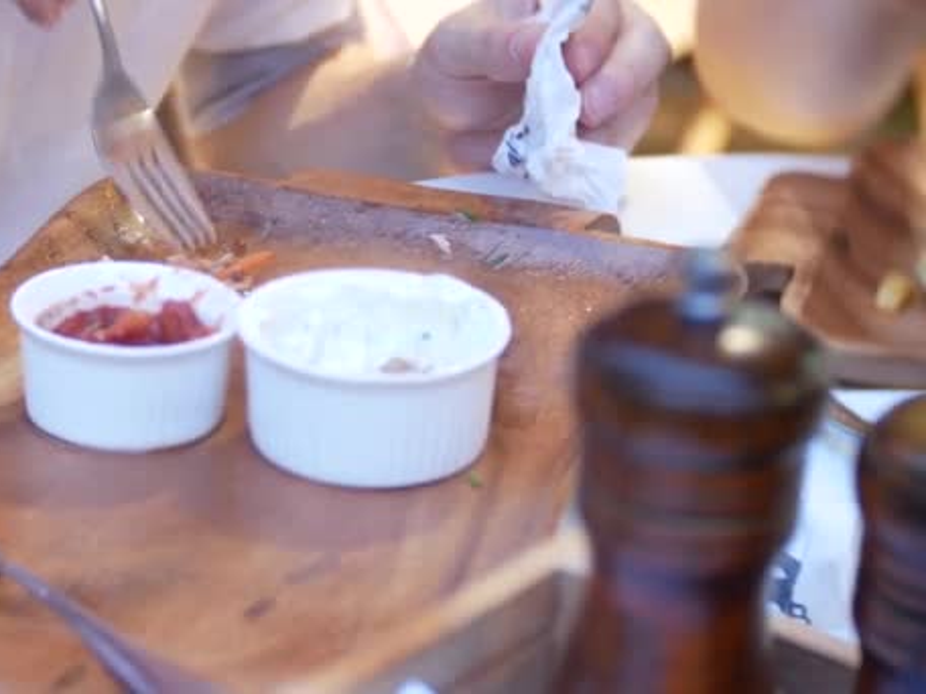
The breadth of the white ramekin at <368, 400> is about three inches.
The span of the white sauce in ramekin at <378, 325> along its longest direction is three inches.
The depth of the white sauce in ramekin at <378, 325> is twenty-six inches.
